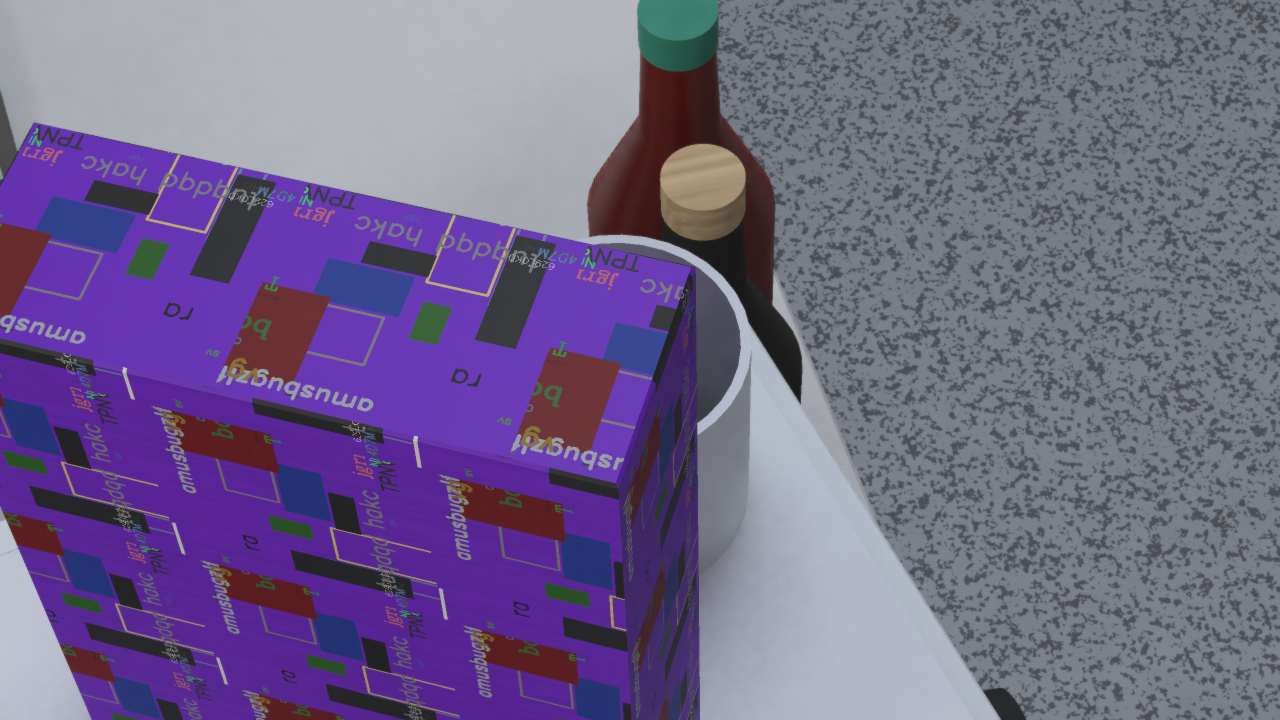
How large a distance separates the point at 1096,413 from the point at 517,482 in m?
1.518

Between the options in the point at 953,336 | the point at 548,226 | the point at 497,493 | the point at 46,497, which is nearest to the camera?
the point at 497,493

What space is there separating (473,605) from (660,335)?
0.085m

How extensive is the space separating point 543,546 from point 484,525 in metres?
0.014

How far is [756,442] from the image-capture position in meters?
0.810

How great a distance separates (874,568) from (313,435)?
10.59 inches

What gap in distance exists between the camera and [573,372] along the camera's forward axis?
557mm

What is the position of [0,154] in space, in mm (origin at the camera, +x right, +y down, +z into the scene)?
(-319, -102, 1297)

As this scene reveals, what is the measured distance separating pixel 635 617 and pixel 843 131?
1618 millimetres

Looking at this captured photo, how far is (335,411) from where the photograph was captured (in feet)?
1.812

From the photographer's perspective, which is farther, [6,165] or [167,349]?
[6,165]

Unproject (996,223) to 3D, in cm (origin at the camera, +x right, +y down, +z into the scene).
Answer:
(29.1, -11.2, 212.8)

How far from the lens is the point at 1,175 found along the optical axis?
1.286 meters

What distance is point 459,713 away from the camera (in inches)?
25.64

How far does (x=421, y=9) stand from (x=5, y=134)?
224 millimetres

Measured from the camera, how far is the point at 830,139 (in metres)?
2.183

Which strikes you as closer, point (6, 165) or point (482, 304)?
point (482, 304)

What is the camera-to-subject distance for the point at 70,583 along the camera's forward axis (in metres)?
0.655

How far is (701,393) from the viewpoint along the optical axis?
805mm

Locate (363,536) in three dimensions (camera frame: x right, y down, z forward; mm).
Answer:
(-63, 40, 590)

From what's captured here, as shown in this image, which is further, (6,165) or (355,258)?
(6,165)

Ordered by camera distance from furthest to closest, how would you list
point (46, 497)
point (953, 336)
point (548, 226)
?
point (953, 336), point (548, 226), point (46, 497)

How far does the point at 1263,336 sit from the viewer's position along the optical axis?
2.057 metres
